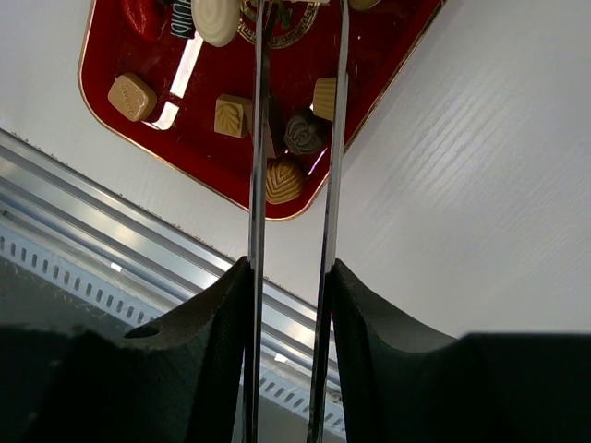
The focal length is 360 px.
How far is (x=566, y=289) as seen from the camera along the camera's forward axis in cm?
25.1

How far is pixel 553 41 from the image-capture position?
0.187 m

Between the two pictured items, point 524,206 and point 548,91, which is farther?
point 524,206

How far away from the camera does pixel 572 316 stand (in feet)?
0.853

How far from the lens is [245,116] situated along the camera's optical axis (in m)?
0.218

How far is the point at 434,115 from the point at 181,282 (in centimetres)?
23.8

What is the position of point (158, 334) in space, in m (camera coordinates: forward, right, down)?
(0.069, -0.027, 0.022)

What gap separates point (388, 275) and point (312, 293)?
6.2cm

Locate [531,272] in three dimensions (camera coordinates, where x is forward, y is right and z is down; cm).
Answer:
(25.0, 16.4, 3.6)

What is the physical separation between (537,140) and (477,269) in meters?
0.094

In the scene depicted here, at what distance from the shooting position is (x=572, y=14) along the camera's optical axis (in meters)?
0.181

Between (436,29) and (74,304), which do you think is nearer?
(436,29)

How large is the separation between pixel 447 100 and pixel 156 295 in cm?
28.0

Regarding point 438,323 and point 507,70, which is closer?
point 507,70

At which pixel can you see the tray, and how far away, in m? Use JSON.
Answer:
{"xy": [388, 65], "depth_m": 0.197}

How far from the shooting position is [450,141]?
8.66 inches

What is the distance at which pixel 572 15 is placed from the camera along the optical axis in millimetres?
181

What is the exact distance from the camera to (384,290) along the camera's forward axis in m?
0.279
